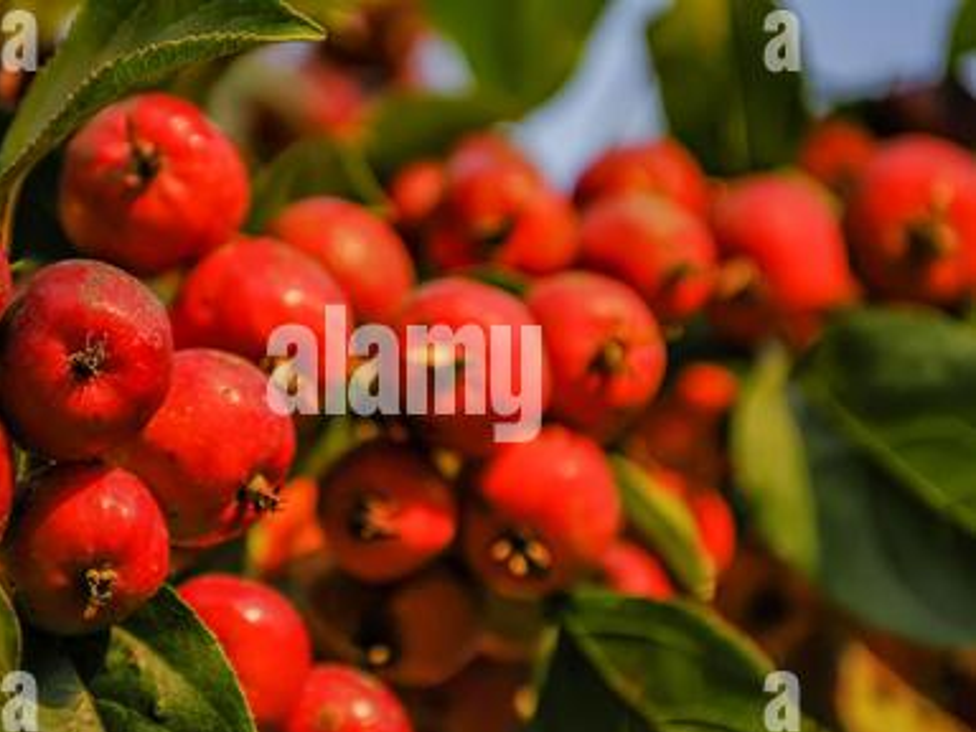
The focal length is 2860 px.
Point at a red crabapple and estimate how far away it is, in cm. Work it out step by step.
Location: (80, 359)
Endpoints: (47, 456), (115, 268)
Span in pixels = √((115 − 47)² + (456 − 268)²) = 200 px
True span ≈ 2.4 cm
Distance from the camera = focal length × true span / span in pixels = 2860 × 2.4 / 200 = 34.3 cm
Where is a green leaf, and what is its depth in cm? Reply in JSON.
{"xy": [659, 687], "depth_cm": 43.0}
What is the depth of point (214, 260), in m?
0.397
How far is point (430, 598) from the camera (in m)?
0.422
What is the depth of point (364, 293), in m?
0.418
